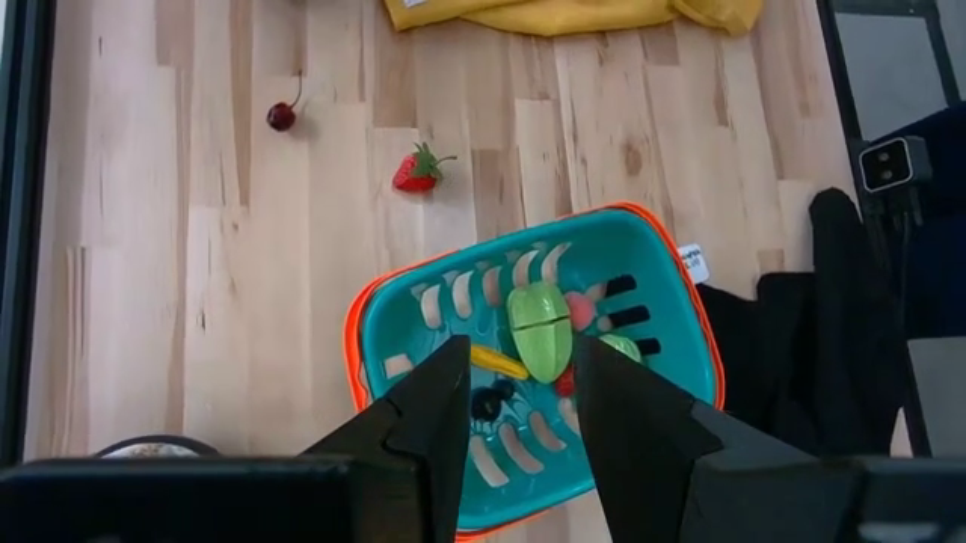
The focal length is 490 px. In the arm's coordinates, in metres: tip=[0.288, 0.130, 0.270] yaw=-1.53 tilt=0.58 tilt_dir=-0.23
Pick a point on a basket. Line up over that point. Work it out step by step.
Basket: pixel (438, 300)
Where the gripper would land: (437, 374)
Gap right in the image ≈ -0.002 m
Gap up in the image ≈ 0.058 m
Image right, in the arm's axes = (cos(yaw), sin(yaw)) = (cos(-1.53), sin(-1.53)) = (0.041, -0.999)
Image up, in the arm's axes = (-sin(yaw), cos(yaw)) = (0.999, 0.041)
Move = gap right · image right + gap up · image up = -0.002 · (0.041, -0.999) + 0.058 · (0.999, 0.041) = (0.058, 0.004) m
Goal = tip + move = (0.288, 0.130) + (0.058, 0.004) = (0.346, 0.134) m
Length of the move = √(0.058² + 0.004²) = 0.058 m
Lined up to begin with (within 0.02 m)? 0.058 ≥ 0.02, so no
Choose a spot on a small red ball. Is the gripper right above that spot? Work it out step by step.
Small red ball: pixel (279, 118)
Where the gripper would land: (437, 374)
Gap right in the image ≈ -0.130 m
Gap up in the image ≈ 0.196 m
Image right, in the arm's axes = (cos(yaw), sin(yaw)) = (cos(-1.53), sin(-1.53)) = (0.041, -0.999)
Image up, in the arm's axes = (-sin(yaw), cos(yaw)) = (0.999, 0.041)
Move = gap right · image right + gap up · image up = -0.130 · (0.041, -0.999) + 0.196 · (0.999, 0.041) = (0.190, 0.138) m
Goal = tip + move = (0.288, 0.130) + (0.190, 0.138) = (0.478, 0.268) m
Length of the move = √(0.190² + 0.138²) = 0.235 m
Lined up (within 0.02 m)? 0.235 ≥ 0.02, so no
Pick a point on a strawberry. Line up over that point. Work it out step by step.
Strawberry: pixel (417, 175)
Where the gripper would land: (437, 374)
Gap right in the image ≈ -0.022 m
Gap up in the image ≈ 0.152 m
Image right, in the arm's axes = (cos(yaw), sin(yaw)) = (cos(-1.53), sin(-1.53)) = (0.041, -0.999)
Image up, in the arm's axes = (-sin(yaw), cos(yaw)) = (0.999, 0.041)
Move = gap right · image right + gap up · image up = -0.022 · (0.041, -0.999) + 0.152 · (0.999, 0.041) = (0.151, 0.028) m
Goal = tip + move = (0.288, 0.130) + (0.151, 0.028) = (0.439, 0.158) m
Length of the move = √(0.151² + 0.028²) = 0.154 m
Lined up to begin with (within 0.02 m)? 0.154 ≥ 0.02, so no
